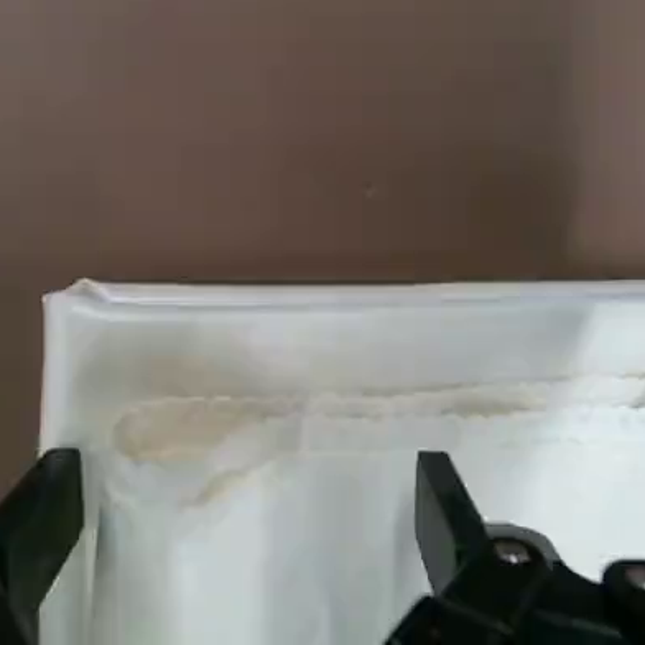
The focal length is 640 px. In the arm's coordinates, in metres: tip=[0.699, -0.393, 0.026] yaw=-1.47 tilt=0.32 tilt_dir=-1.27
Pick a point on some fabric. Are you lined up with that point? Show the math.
Fabric: pixel (252, 487)
Going straight down, the gripper lands at: (245, 456)
Gap right in the image ~ 0.002 m
Gap up in the image ~ -0.008 m
Image right, in the arm's axes = (cos(yaw), sin(yaw)) = (cos(-1.47), sin(-1.47)) = (0.101, -0.995)
Image up, in the arm's axes = (-sin(yaw), cos(yaw)) = (0.995, 0.101)
Move = gap right * image right + gap up * image up = 0.002 * (0.101, -0.995) + (-0.008) * (0.995, 0.101) = (-0.008, -0.003) m
New position = tip + move = (0.699, -0.393) + (-0.008, -0.003) = (0.691, -0.396) m
Distance to move = sqrt((-0.008)**2 + (-0.003)**2) = 0.009 m
Lined up (within 0.02 m)? 0.009 < 0.02, so yes
